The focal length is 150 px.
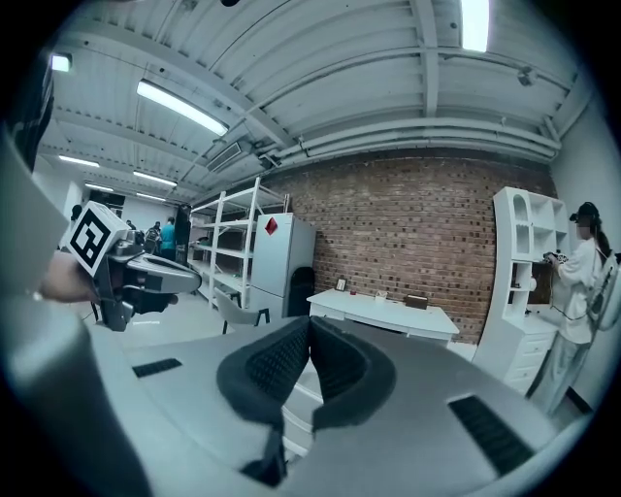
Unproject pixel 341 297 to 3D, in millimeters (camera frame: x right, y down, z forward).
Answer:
(315, 511, 1391)

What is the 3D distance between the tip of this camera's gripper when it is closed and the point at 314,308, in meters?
1.247

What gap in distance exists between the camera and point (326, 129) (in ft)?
5.647

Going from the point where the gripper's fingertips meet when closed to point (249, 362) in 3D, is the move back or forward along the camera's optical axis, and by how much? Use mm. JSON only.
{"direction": "back", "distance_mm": 51}

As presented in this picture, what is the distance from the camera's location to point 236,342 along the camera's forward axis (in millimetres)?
64

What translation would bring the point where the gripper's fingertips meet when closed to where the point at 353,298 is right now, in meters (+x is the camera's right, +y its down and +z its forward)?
(0.455, 0.475, 1.289)

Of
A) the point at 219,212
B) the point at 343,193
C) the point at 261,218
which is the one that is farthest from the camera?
the point at 219,212

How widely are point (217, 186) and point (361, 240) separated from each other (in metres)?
4.336

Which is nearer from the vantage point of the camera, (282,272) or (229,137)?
(282,272)

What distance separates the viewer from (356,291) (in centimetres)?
158.7

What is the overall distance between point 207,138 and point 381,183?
2830 mm

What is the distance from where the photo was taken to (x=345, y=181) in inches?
69.52

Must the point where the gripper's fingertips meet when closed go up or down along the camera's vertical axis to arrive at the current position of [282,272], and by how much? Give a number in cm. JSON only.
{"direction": "down", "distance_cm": 19.9}

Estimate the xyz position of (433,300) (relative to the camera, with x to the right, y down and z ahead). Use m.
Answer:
(1.240, 0.543, 1.157)

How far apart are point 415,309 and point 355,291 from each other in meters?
0.662

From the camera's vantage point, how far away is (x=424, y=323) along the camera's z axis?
0.802m

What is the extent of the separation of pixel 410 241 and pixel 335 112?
1.751m

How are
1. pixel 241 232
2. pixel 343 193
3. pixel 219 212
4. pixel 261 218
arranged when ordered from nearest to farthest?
pixel 261 218
pixel 343 193
pixel 219 212
pixel 241 232

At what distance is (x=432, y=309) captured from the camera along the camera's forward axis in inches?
41.87

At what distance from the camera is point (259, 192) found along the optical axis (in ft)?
5.811

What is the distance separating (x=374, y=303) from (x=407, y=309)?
30.6 cm

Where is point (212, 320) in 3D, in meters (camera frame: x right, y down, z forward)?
(-1.376, 1.068, 1.739)

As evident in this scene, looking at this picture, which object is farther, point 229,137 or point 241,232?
point 241,232

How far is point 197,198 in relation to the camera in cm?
450.7

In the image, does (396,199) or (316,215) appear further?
(316,215)

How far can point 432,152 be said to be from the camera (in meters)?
1.216

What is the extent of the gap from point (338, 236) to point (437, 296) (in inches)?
50.16
